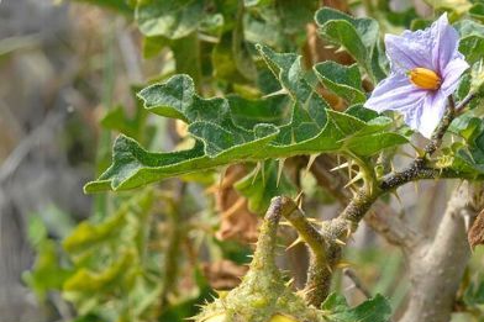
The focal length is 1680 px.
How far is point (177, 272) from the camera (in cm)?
49.5
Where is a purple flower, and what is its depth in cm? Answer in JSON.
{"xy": [420, 75], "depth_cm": 32.9}
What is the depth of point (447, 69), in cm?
32.9
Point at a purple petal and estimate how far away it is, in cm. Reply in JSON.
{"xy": [395, 94], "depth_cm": 33.0}
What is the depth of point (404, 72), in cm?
33.5
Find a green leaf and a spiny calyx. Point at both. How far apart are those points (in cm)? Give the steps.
Green leaf: at (243, 130), depth ≈ 33.3 cm
Spiny calyx: at (261, 297), depth ≈ 32.5 cm
Offset across the image ≈ 3.3 cm
Depth offset = 33.3 − 32.5 = 0.8 cm
Total distance = √(offset across the image² + depth offset²) = √(3.3² + 0.8²) = 3.4 cm
